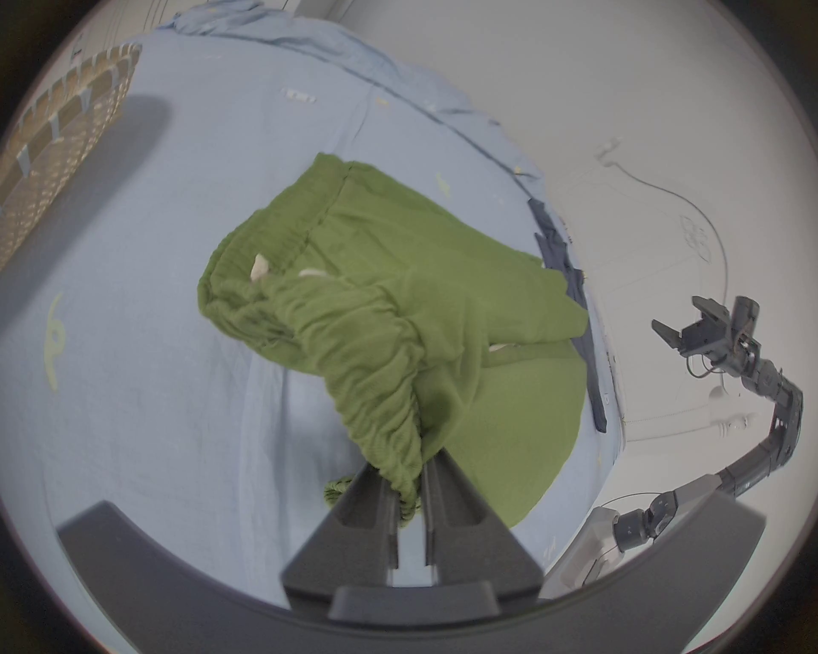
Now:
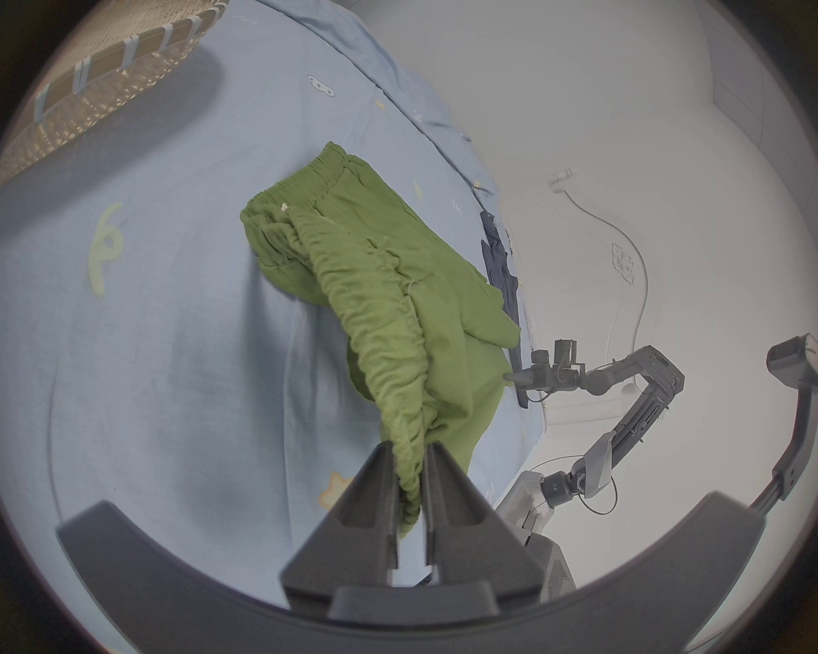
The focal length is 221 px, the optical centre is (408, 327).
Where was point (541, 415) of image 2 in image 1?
[619, 431]
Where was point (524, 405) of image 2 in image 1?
[602, 429]
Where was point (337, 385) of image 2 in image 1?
[314, 483]
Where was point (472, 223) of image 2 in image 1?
[520, 216]
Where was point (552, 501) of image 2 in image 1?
[623, 545]
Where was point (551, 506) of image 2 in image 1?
[621, 550]
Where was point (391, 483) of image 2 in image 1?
on the gripper
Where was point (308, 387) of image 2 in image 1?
[269, 490]
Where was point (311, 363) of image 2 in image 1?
[272, 460]
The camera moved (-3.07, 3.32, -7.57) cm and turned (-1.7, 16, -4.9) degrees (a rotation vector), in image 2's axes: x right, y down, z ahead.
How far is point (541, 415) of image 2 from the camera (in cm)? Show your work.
Match in image 1: (619, 431)
Lens distortion: too large to triangulate
Estimated depth ≈ 83.2 cm
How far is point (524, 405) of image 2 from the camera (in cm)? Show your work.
Match in image 1: (602, 429)
Lens distortion: too large to triangulate
Estimated depth ≈ 57.6 cm
